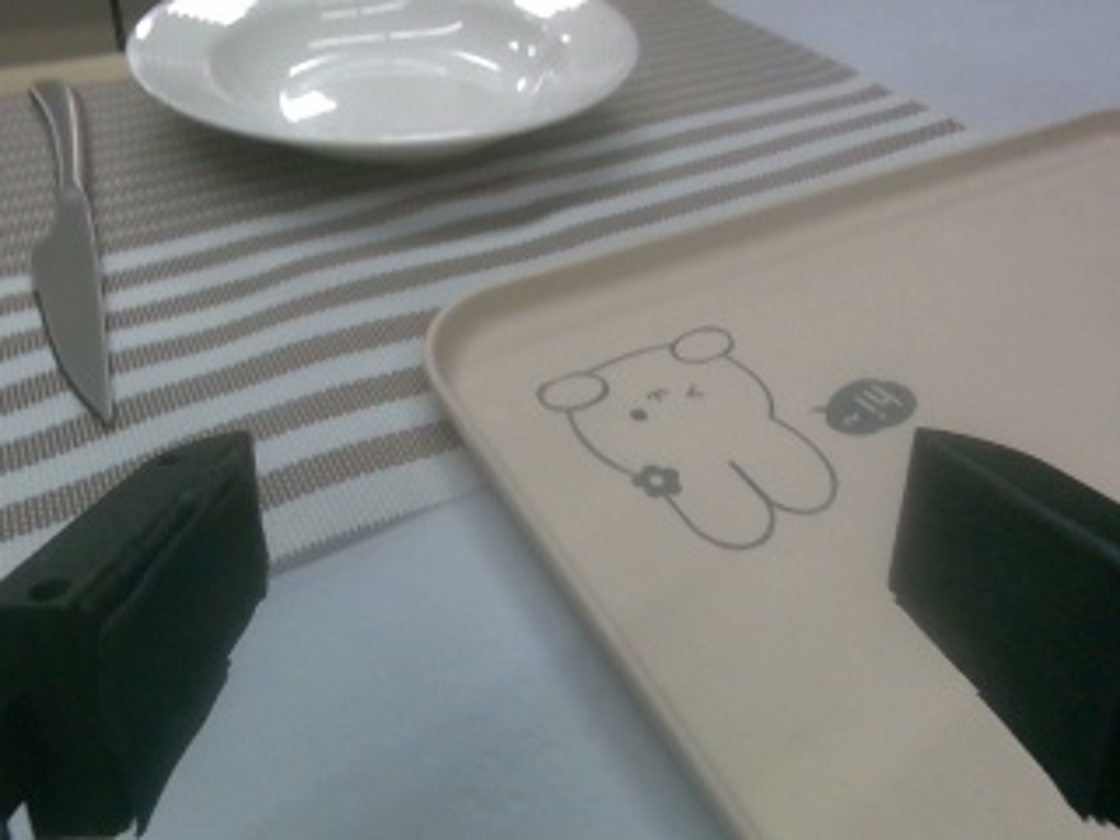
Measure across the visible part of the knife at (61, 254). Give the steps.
True size ≈ 2.0 cm
Opposite edges: (34, 257), (96, 251)
Apparent size = √((96 - 34)² + (257 - 251)²) = 62 px
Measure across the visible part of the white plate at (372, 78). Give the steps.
True size ≈ 18.2 cm
Opposite edges: (138, 80), (624, 80)
Apparent size = 624 - 138 = 486 px
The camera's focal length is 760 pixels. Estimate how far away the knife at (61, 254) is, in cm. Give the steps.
Depth = focal length × true size / apparent size = 760 × 2.0 / 62 = 24.5 cm
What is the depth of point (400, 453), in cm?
20.1
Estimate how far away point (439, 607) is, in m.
0.172
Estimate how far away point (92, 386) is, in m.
0.212
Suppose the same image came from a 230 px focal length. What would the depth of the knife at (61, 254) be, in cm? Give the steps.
Depth = focal length × true size / apparent size = 230 × 2.0 / 62 = 7.4 cm
